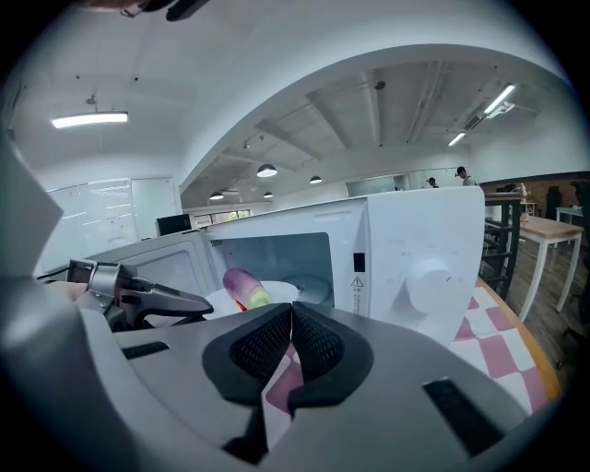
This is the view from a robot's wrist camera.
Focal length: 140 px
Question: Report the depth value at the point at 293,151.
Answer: Maybe 5.141 metres.

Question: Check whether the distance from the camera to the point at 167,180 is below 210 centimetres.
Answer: no

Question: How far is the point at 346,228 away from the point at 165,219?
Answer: It's about 2.112 metres.

